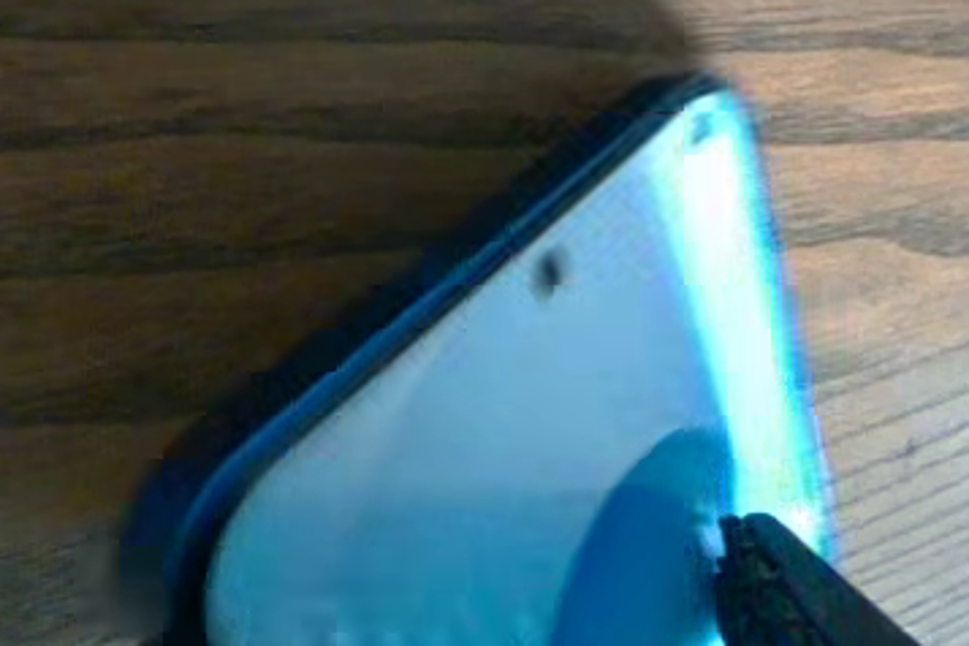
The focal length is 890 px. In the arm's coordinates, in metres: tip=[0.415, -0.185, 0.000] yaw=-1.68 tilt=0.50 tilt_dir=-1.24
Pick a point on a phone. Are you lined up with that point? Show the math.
Phone: at (422, 536)
Going straight down, the gripper lands at: (508, 565)
Gap right in the picture ≈ -0.012 m
Gap up in the picture ≈ 0.011 m
Picture right, in the arm's axes = (cos(yaw), sin(yaw)) = (cos(-1.68), sin(-1.68)) = (-0.109, -0.994)
Picture up, in the arm's axes = (-sin(yaw), cos(yaw)) = (0.994, -0.109)
Move = gap right × picture right + gap up × picture up = -0.012 × (-0.109, -0.994) + 0.011 × (0.994, -0.109) = (0.012, 0.011) m
New position = tip + move = (0.415, -0.185) + (0.012, 0.011) = (0.427, -0.174) m
Length of the move = √(0.012² + 0.011²) = 0.016 m
Lined up (within 0.02 m)? 0.016 < 0.02, so yes
